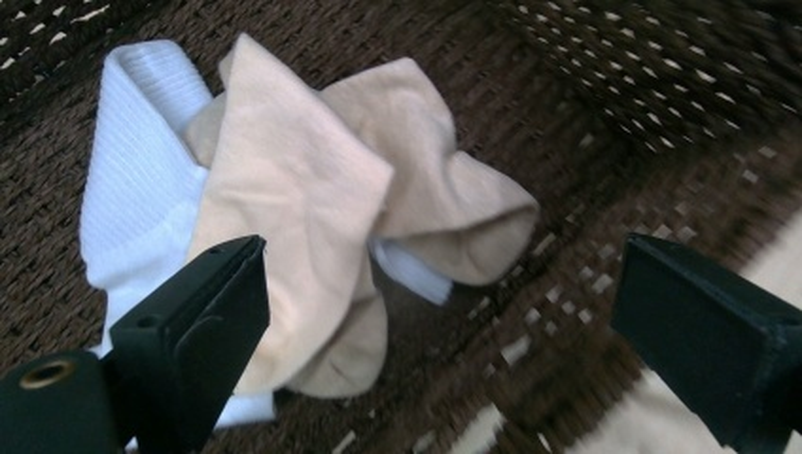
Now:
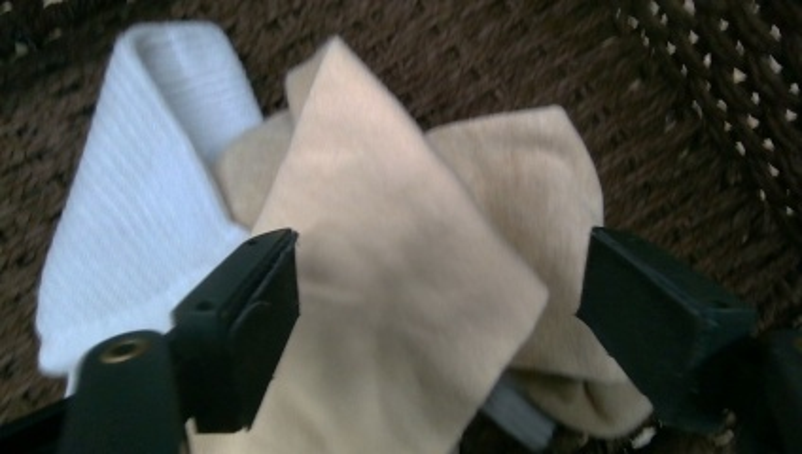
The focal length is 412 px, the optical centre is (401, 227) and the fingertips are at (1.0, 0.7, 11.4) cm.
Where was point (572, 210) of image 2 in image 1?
[422, 124]
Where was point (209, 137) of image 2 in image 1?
[177, 117]
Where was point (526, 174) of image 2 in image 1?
[394, 106]
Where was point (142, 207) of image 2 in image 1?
[138, 165]
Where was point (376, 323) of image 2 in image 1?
[299, 213]
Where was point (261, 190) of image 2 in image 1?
[214, 141]
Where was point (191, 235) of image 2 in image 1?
[173, 180]
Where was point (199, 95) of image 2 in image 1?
[166, 89]
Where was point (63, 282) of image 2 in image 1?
[94, 222]
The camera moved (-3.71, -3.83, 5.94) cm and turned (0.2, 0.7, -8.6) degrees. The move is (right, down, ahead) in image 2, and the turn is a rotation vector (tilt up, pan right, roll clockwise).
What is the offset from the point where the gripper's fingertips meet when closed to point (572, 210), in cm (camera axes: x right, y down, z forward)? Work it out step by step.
In image 1: (422, 124)
Lens distortion: small
With the camera's turn undone = (422, 124) rotated by (-0.2, -0.7, 8.6) degrees = (432, 130)
Disparity in x = 432 - 572 = -140 px
Pixels from centre = 432 - 401 = 31 px
Depth = (focal length × move right - pixels from centre × move ahead) / disparity = (412 × (-3.71) - 31 × 5.94) / (-140) = (-1528.52 - 184.14) / (-140) = -1712.66 / (-140) = 12.2 cm
Right of the camera = (x - centre x) × depth / focal length = (572 - 401) × 12.2 / 412 = 5.1 cm
Down from the camera = (y - centre y) × depth / focal length = (210 - 227) × 12.2 / 412 = -0.5 cm
From the fingertips = (right, down, depth) - fingertips = (5.1, -0.5, 12.2) - (1.0, 0.7, 11.4) = (4.1, -1.2, 0.8) cm
Between the fingers? maybe
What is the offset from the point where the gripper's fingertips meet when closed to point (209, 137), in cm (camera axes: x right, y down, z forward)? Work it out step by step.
In image 1: (177, 117)
Lens distortion: small
With the camera's turn undone = (177, 117) rotated by (-0.2, -0.7, 8.6) degrees = (190, 85)
Disparity in y = 85 - 137 = -52 px
Pixels from centre = 85 - 227 = -142 px
Depth = (focal length × move down - pixels from centre × move ahead) / disparity = (412 × (-3.83) - (-142) × 5.94) / (-52) = (-1577.96 - (-843.48)) / (-52) = -734.48 / (-52) = 14.1 cm
Right of the camera = (x - centre x) × depth / focal length = (209 - 401) × 14.1 / 412 = -6.6 cm
Down from the camera = (y - centre y) × depth / focal length = (137 - 227) × 14.1 / 412 = -3.1 cm
From the fingertips = (right, down, depth) - fingertips = (-6.6, -3.1, 14.1) - (1.0, 0.7, 11.4) = (-7.6, -3.8, 2.7) cm
Between the fingers? no
